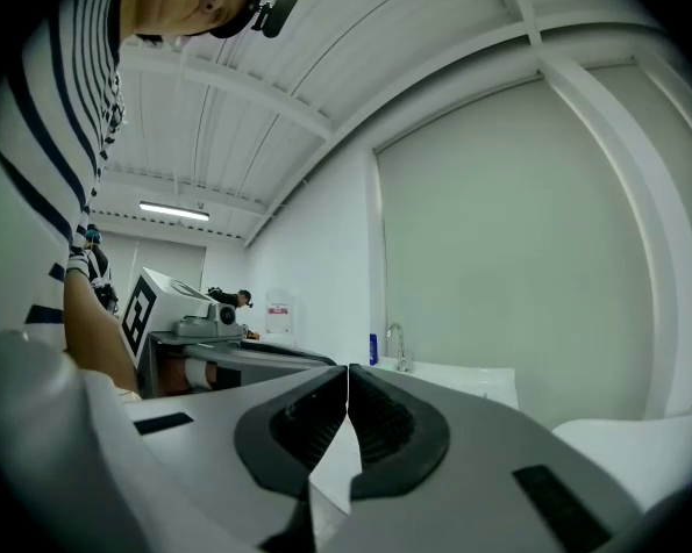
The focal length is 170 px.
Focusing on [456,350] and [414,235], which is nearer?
[456,350]

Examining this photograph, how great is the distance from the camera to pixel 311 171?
205.4 centimetres

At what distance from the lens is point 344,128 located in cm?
131.3

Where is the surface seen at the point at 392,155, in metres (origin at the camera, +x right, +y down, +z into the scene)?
(0.390, -1.029, 1.287)

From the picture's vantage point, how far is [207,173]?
6.227 feet

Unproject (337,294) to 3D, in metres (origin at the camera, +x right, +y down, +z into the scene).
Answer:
(-0.063, 0.139, 1.341)

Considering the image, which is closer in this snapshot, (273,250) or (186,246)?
(273,250)

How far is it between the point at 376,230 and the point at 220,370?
4.130ft

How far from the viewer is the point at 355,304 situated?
3.893ft

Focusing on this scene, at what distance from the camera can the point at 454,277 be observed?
0.868 metres

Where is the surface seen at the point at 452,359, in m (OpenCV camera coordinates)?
(0.570, 0.445, 0.800)

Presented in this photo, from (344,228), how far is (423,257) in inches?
26.15

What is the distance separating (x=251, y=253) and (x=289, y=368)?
14.161 ft

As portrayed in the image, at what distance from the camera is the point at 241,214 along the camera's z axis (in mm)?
3062

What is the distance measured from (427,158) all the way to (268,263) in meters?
2.598

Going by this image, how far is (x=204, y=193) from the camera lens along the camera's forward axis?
2151mm

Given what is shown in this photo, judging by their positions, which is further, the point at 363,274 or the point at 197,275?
the point at 197,275

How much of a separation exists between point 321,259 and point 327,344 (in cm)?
73.8

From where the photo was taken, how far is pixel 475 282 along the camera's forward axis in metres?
0.781

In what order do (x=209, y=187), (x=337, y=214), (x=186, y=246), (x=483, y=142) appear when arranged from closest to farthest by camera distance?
1. (x=483, y=142)
2. (x=337, y=214)
3. (x=209, y=187)
4. (x=186, y=246)

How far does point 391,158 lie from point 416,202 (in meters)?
0.547

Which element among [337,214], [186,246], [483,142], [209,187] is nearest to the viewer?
[483,142]

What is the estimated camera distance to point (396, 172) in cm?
124.4
